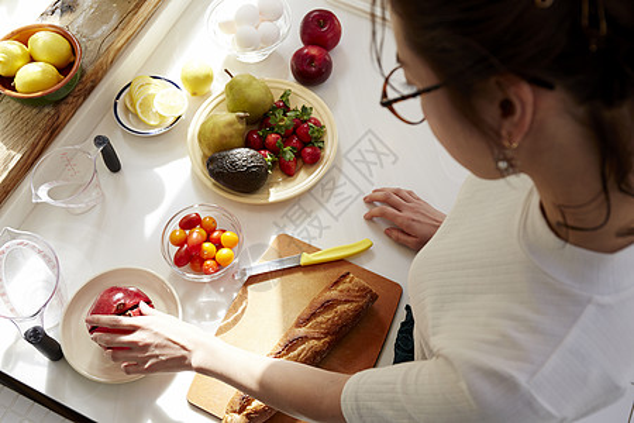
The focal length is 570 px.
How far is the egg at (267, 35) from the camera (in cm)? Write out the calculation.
Endpoints: (268, 21), (268, 46)
Actual size ≈ 5.9 cm
Size in pixels = 46 - 21 = 25 px
Depth = focal length × actual size / size in pixels = 570 × 5.9 / 25 = 134.5 cm
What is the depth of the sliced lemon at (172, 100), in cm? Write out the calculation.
Endpoints: (153, 102), (188, 102)
Actual size ≈ 7.8 cm
Size in pixels = 188 - 153 = 35 px
Depth = focal length × actual size / size in pixels = 570 × 7.8 / 35 = 127.0 cm
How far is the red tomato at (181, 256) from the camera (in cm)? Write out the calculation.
Endpoints: (184, 244), (184, 266)
Actual size ≈ 4.5 cm
Size in pixels = 266 - 244 = 22 px
Depth = focal length × actual size / size in pixels = 570 × 4.5 / 22 = 116.6 cm
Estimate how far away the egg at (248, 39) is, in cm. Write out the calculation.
Endpoints: (246, 25), (246, 51)
Actual size ≈ 6.0 cm
Size in pixels = 51 - 25 = 26 px
Depth = focal length × actual size / size in pixels = 570 × 6.0 / 26 = 131.5 cm
